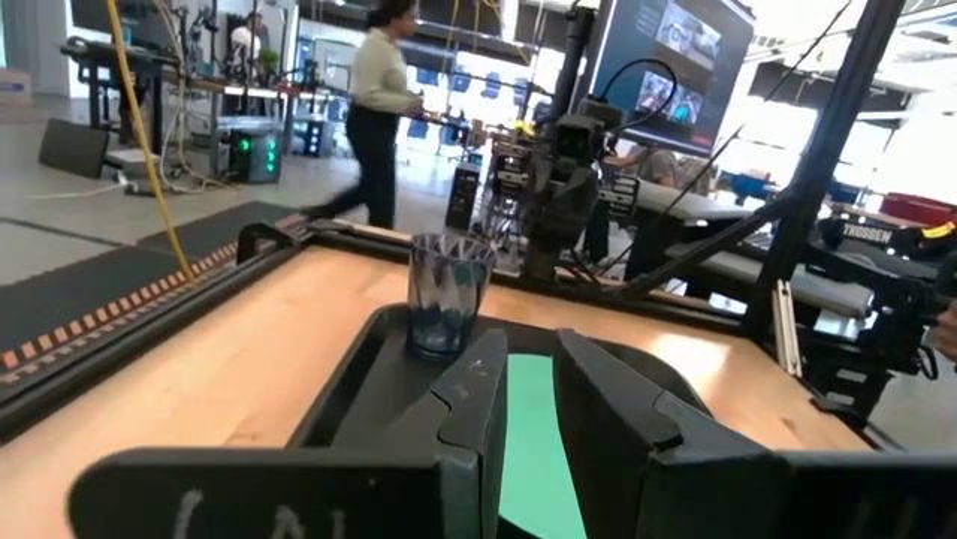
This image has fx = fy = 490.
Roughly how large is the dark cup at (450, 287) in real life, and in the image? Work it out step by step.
Actual size ≈ 13.5 cm
Endpoints: (447, 359), (453, 235)
Apparent size = sqrt((453 - 447)^2 + (359 - 235)^2) = 124 px
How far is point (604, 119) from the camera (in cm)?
69.4
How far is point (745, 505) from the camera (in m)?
0.039
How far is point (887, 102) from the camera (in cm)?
513.1
